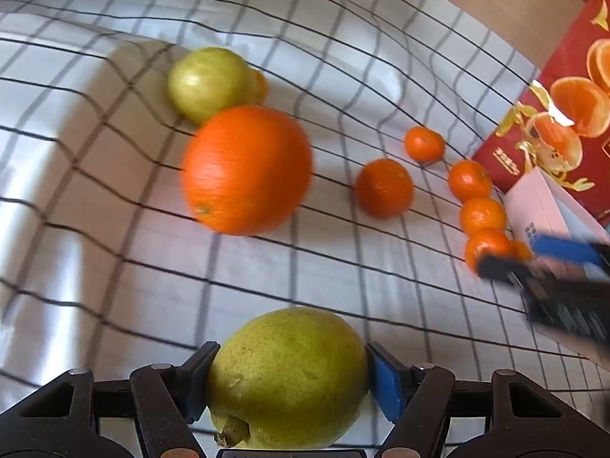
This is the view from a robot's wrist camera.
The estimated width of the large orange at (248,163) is 0.069 metres.
